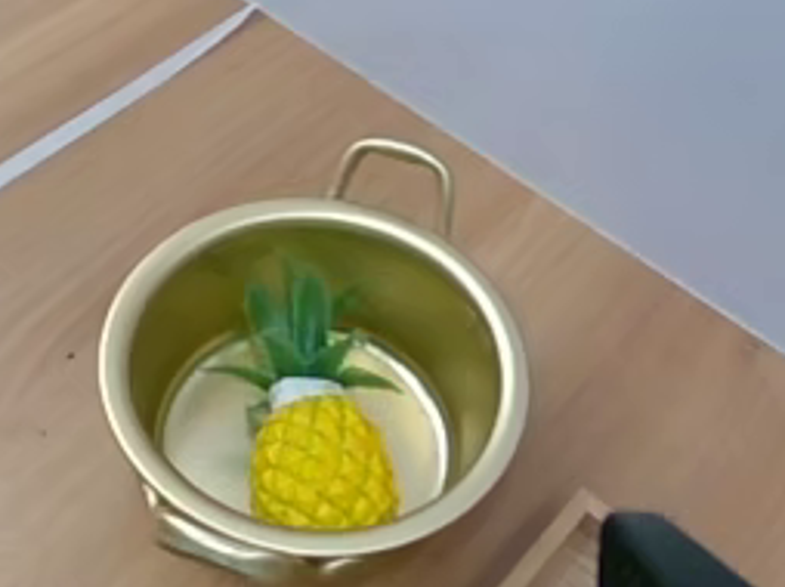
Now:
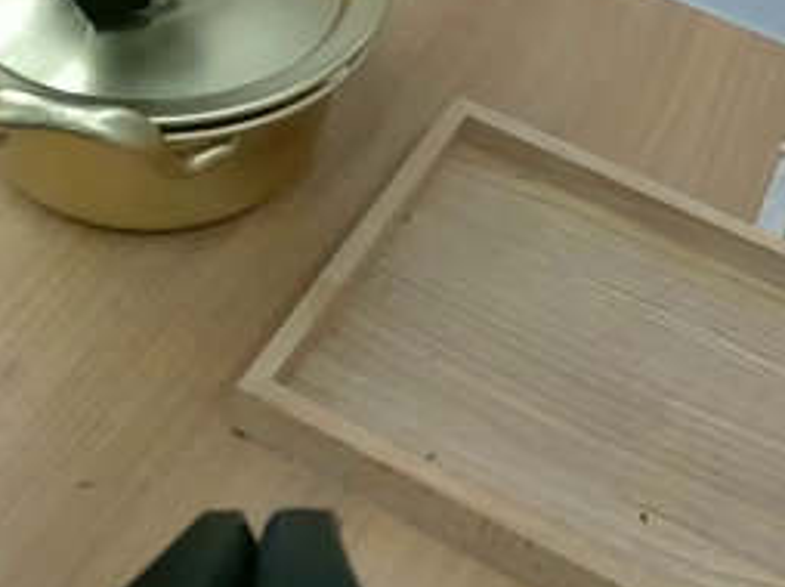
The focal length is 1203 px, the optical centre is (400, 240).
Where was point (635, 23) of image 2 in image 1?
[772, 399]
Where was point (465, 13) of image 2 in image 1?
[610, 368]
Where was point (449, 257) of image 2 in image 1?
out of view
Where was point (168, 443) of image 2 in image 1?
out of view
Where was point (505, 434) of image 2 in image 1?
out of view
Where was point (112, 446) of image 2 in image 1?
out of view
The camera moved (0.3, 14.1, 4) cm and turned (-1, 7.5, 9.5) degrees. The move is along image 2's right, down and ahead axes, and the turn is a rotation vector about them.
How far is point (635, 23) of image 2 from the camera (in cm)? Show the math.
Same point in image 1: (772, 399)
Lens distortion: small
With the camera's turn undone = (772, 399) rotated by (1, -7.5, -9.5) degrees = (624, 324)
Disparity in y = 324 − 23 = 301 px
Pixels from centre = 324 − 240 = 84 px
Depth = (focal length × move down − pixels from centre × move ahead) ÷ disparity = (1203 × 14.1 − 84 × 4) ÷ 301 = (16962.3 − 336) ÷ 301 = 16626.3 ÷ 301 = 55.2 cm
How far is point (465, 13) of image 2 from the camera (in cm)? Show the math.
Same point in image 1: (610, 368)
Lens distortion: small
With the camera's turn undone = (610, 368) rotated by (1, -7.5, -9.5) degrees = (467, 322)
Disparity in y = 322 − 13 = 309 px
Pixels from centre = 322 − 240 = 82 px
Depth = (focal length × move down − pixels from centre × move ahead) ÷ disparity = (1203 × 14.1 − 82 × 4) ÷ 309 = (16962.3 − 328) ÷ 309 = 16634.3 ÷ 309 = 53.8 cm
